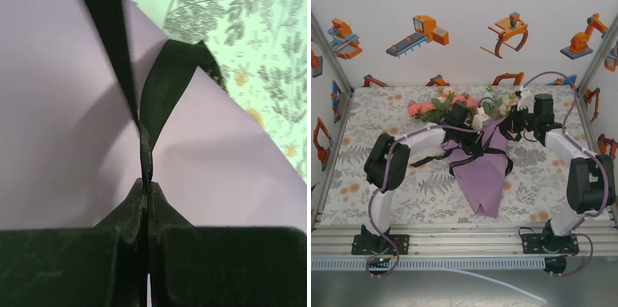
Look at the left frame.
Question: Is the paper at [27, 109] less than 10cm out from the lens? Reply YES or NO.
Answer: NO.

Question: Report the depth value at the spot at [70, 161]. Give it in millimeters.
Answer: 158mm.

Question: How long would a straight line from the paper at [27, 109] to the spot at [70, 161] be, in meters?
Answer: 0.040m.

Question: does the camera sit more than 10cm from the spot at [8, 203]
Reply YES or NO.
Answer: YES.

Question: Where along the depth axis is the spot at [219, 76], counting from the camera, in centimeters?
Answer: 22.6cm.

